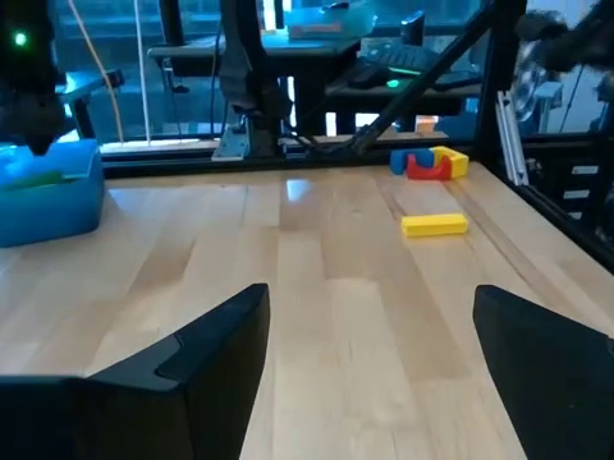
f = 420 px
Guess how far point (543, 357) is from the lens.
around 2.9 inches

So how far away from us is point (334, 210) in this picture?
around 21.0 inches

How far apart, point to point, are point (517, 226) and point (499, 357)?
around 17.5 inches

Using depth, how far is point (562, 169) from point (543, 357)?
around 28.5 inches

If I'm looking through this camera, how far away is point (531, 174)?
around 26.8 inches

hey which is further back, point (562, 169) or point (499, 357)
point (562, 169)

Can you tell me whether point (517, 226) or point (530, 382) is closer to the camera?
point (530, 382)

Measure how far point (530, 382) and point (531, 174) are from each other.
around 27.6 inches

